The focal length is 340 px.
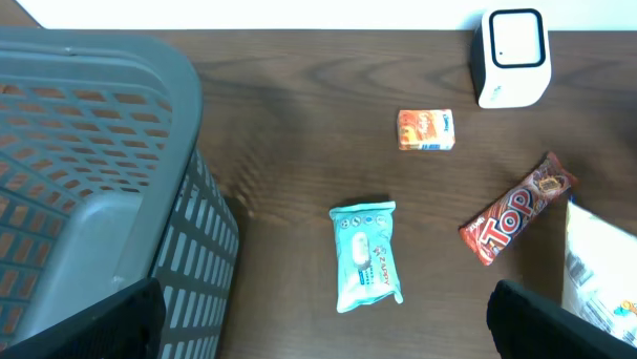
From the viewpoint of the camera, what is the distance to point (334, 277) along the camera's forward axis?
0.429 metres

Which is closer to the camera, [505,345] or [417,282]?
[505,345]

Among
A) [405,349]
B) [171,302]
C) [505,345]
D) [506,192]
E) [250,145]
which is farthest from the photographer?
[250,145]

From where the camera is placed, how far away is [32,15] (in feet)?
2.069

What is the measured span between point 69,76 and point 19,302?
12.18 inches

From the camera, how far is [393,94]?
1.744 feet

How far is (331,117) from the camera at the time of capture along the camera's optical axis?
0.524m

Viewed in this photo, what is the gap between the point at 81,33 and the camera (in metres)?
0.231

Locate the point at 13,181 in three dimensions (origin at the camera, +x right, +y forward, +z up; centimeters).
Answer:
(-33.1, 37.0, -0.2)

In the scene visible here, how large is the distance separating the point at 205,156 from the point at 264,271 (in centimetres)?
19.7

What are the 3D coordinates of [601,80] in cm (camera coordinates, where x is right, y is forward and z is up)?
(43.9, 51.6, 15.4)

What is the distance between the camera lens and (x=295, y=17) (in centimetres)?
58.2

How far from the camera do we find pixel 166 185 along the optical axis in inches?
7.09

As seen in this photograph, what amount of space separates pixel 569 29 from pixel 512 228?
0.385m

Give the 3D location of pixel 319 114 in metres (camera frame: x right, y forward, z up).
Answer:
(0.002, 0.527, 0.100)

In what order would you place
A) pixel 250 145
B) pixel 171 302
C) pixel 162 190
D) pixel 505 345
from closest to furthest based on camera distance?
pixel 505 345 < pixel 162 190 < pixel 171 302 < pixel 250 145

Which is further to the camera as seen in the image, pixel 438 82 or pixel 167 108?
pixel 438 82

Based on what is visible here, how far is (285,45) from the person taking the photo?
0.588 m

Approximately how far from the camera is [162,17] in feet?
1.992

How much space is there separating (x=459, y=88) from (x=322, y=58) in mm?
226

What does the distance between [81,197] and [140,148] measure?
7.26 inches

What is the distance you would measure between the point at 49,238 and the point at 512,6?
683mm

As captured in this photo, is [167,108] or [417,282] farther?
[417,282]
